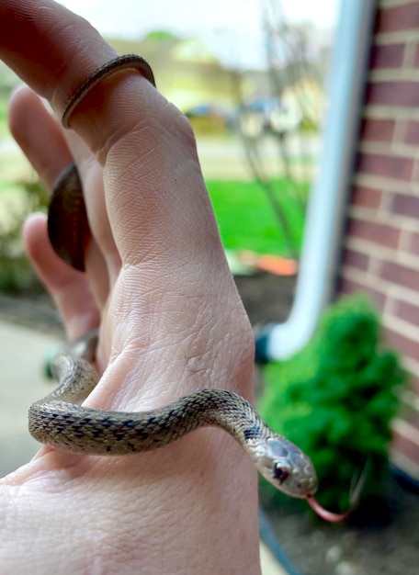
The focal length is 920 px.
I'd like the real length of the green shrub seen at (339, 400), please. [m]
0.43 m.
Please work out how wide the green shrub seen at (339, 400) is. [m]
0.28 m.
